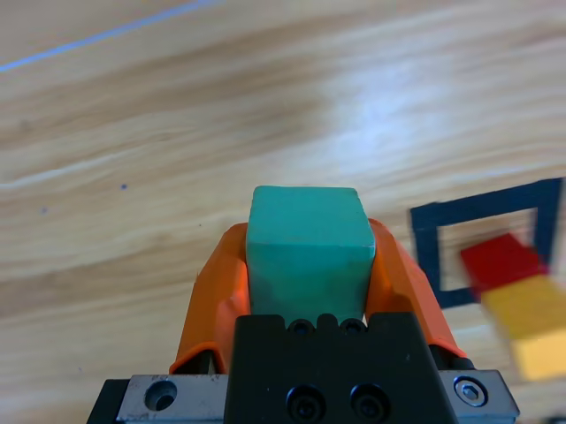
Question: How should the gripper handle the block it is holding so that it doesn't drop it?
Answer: Keep a steady, firm grip on opposite sides of the block and move it smoothly.

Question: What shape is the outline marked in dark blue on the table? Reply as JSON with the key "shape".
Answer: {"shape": "square"}

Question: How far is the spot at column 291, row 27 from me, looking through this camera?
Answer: ~18.9 centimeters

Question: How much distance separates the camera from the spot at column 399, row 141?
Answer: ~21.8 centimeters

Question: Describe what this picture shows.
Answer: A gripper with orange fingers holds a green cube above a wooden surface, with a red block and a yellow block near a dark blue square outline on the right.

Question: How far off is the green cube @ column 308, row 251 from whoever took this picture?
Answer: ~11.0 centimeters

